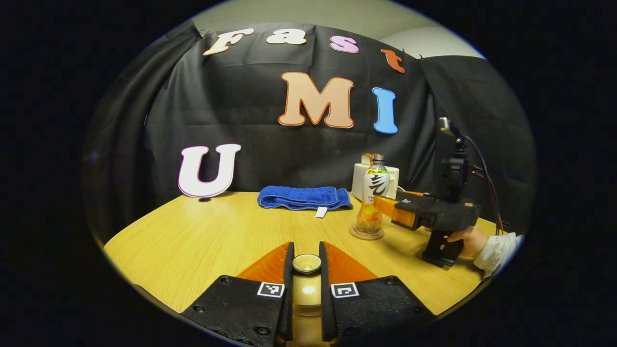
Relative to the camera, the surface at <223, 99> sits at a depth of 64.1 centimeters.
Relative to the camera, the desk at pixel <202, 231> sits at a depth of 29.1 centimeters.
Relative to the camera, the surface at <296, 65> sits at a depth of 62.4 centimeters.
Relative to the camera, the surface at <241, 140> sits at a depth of 71.8 centimeters.
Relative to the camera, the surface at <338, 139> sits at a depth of 75.7 centimeters.
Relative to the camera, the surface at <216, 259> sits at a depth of 20.3 centimeters.
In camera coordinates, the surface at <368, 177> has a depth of 33.4 centimeters.
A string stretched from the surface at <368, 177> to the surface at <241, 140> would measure 64.6 centimeters.
